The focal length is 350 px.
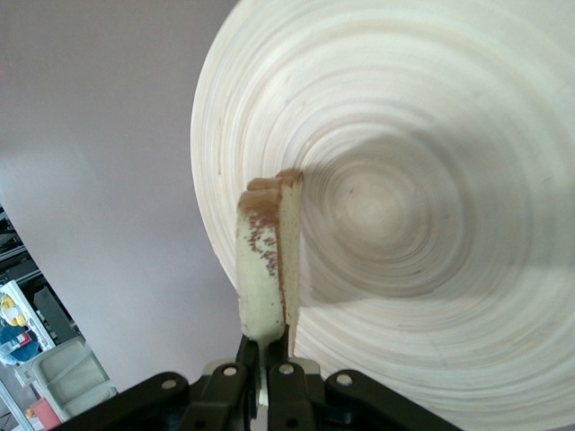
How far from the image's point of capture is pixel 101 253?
62.5 centimetres

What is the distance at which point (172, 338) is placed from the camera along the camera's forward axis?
1.900 feet

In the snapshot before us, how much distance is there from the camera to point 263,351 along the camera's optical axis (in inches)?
5.60

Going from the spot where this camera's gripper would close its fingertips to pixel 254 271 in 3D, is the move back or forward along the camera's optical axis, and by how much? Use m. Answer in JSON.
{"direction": "back", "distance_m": 0.027}

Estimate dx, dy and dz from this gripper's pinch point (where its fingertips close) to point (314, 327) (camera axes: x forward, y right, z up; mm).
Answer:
(126, 31, -32)

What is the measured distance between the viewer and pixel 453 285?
0.20 metres

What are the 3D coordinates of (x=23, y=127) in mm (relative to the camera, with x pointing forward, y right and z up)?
(617, -476, 161)

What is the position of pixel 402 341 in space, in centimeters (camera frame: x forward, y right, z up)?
(23.8, 7.8, -8.6)

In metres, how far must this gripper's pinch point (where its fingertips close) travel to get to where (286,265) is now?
0.04

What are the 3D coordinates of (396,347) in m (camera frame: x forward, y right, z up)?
(0.243, 0.075, -0.091)

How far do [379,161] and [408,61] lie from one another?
2.14 inches

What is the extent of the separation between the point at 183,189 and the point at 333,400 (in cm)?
31.2

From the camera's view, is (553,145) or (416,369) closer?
(553,145)

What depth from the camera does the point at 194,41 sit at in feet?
0.93

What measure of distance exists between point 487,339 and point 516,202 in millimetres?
86

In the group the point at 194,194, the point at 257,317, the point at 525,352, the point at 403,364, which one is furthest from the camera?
the point at 194,194

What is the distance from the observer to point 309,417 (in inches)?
3.42

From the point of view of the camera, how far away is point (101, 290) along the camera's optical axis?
71.6cm

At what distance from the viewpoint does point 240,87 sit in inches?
9.27

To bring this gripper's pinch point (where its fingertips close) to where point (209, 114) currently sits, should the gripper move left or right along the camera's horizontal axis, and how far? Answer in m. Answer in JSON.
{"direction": "left", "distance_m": 0.049}

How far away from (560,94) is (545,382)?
5.87 inches

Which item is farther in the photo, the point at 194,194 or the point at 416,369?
the point at 194,194

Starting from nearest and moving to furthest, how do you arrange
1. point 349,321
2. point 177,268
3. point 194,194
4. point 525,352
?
1. point 525,352
2. point 349,321
3. point 194,194
4. point 177,268

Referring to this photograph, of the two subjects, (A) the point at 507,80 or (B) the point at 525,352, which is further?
(B) the point at 525,352

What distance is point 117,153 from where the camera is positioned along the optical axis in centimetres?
45.0

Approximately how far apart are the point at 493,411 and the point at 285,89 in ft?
0.78

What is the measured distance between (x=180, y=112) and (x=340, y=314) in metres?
0.23
